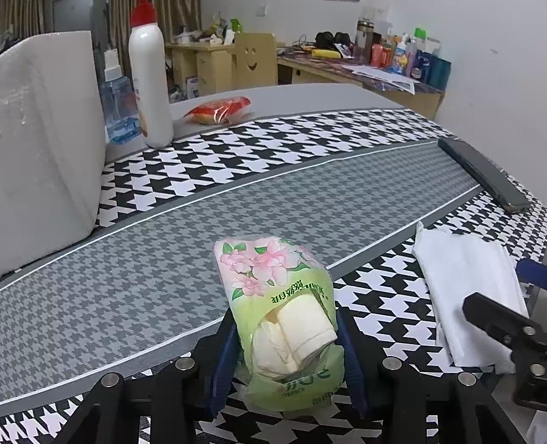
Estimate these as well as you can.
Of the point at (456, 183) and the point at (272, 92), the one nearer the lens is the point at (456, 183).
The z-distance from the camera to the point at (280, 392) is seventy-nine millimetres.
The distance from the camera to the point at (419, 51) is eight hundred fifteen millimetres.
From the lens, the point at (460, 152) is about two hundred ninety-two millimetres away.
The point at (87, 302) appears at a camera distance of one hundred thirty-two millimetres.
